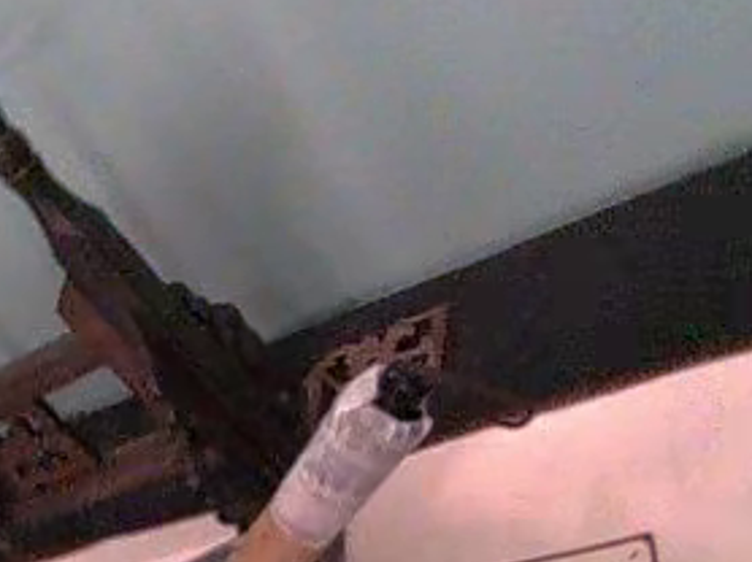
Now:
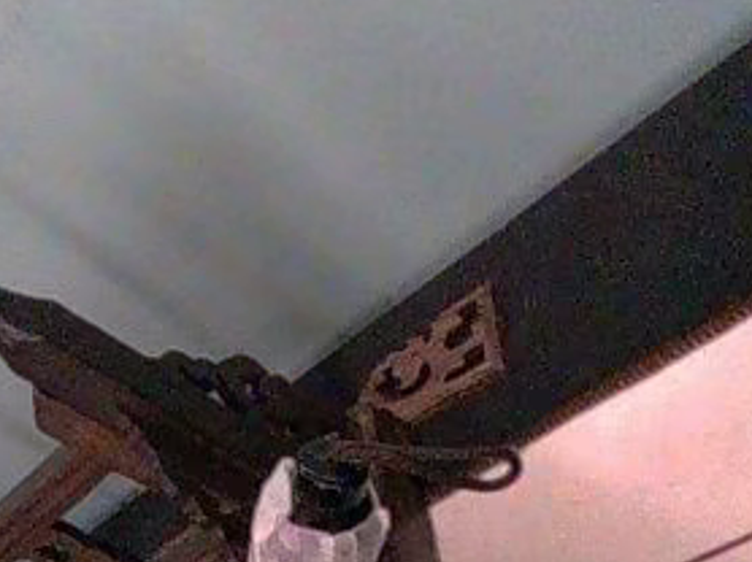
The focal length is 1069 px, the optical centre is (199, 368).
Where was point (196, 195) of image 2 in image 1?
[221, 163]
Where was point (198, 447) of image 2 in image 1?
[184, 366]
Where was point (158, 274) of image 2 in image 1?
[166, 221]
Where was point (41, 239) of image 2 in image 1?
[76, 162]
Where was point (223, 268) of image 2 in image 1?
[223, 232]
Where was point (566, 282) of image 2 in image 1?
[509, 321]
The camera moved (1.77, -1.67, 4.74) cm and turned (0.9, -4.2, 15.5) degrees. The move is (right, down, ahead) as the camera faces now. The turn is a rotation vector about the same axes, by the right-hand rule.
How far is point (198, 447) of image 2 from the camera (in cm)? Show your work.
In image 1: (184, 366)
Lens distortion: small
Corrected for the turn = (184, 366) rotated by (-0.9, 4.2, -15.5) degrees = (264, 376)
Disparity in y = 376 - 447 = -71 px
Pixels from centre = 376 - 368 = 8 px
Depth = (focal length · move down - pixels from centre · move ahead) / disparity = (1069 · (-1.67) - 8 · 4.74) / (-71) = (-1785.23 - 37.92) / (-71) = -1823.15 / (-71) = 25.7 cm
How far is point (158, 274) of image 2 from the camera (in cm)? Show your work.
In image 1: (166, 221)
Lens distortion: small
Corrected for the turn = (166, 221) rotated by (-0.9, 4.2, -15.5) degrees = (208, 242)
Disparity in x = 208 - 158 = 50 px
Pixels from centre = 208 - 199 = 9 px
Depth = (focal length · move right - pixels from centre · move ahead) / disparity = (1069 · 1.77 - 9 · 4.74) / 50 = (1892.13 - 42.66) / 50 = 1849.47 / 50 = 37.0 cm
